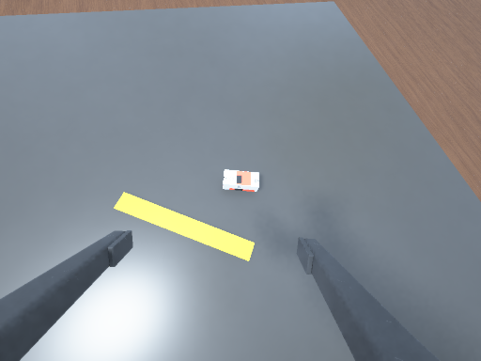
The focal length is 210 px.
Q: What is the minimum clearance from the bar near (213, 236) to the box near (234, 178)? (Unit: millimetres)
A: 80
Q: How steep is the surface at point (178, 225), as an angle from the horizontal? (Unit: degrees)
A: 0
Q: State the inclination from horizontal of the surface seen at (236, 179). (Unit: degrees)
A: 0
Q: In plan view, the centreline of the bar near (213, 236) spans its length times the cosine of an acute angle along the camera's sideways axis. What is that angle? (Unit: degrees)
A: 20
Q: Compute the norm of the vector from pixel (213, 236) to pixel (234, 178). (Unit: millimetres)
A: 120
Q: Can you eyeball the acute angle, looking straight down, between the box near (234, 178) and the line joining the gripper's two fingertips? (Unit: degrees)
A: 1
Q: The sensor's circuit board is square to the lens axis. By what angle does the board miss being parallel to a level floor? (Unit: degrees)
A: 24
